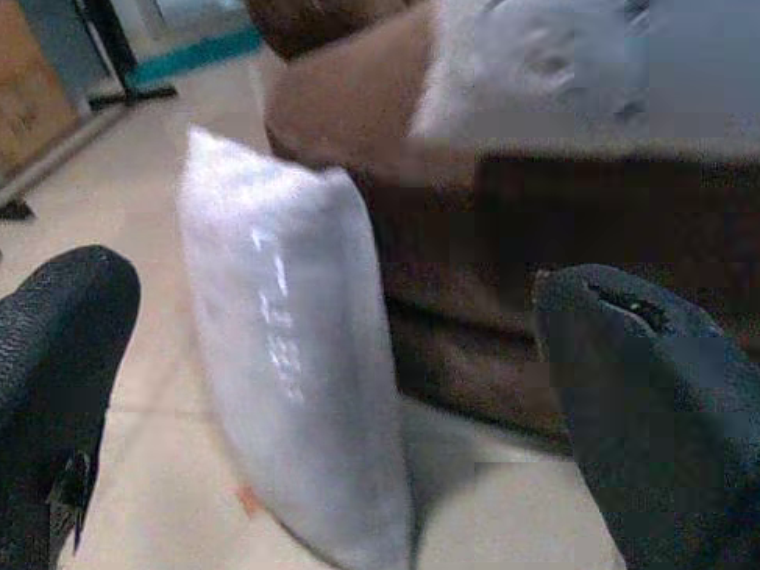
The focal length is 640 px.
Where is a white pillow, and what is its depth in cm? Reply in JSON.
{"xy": [300, 349], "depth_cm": 50.1}
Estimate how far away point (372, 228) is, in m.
0.546
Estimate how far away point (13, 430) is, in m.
0.063
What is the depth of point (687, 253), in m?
0.407
